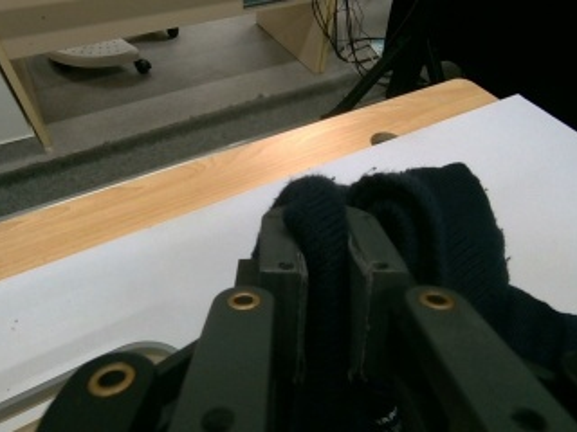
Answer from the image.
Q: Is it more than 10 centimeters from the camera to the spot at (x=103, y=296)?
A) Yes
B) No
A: A
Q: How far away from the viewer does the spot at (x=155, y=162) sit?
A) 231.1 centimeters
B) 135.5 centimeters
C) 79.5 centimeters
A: B
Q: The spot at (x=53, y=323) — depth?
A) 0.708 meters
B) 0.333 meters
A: B
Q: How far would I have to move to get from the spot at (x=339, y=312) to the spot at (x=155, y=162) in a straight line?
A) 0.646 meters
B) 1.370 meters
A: B
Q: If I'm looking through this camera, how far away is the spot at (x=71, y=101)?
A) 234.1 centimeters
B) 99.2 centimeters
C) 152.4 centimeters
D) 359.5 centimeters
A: C
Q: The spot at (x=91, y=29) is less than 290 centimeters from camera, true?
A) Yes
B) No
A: A
